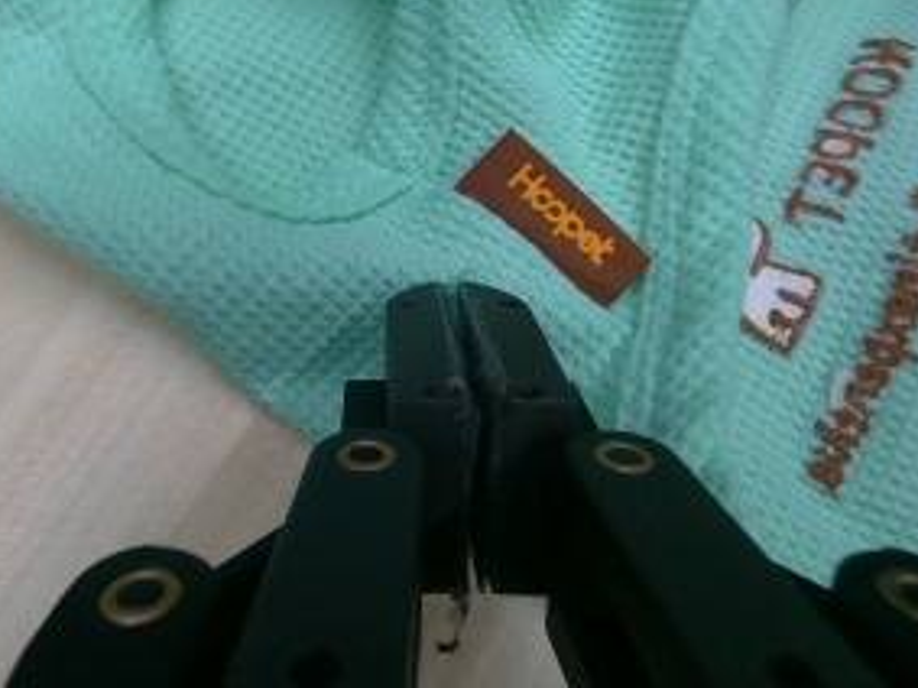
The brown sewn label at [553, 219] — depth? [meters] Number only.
0.101

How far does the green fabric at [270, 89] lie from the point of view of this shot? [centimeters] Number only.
11.0

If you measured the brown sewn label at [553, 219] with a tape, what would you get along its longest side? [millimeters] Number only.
28

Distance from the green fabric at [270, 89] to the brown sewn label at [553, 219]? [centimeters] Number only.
4.8

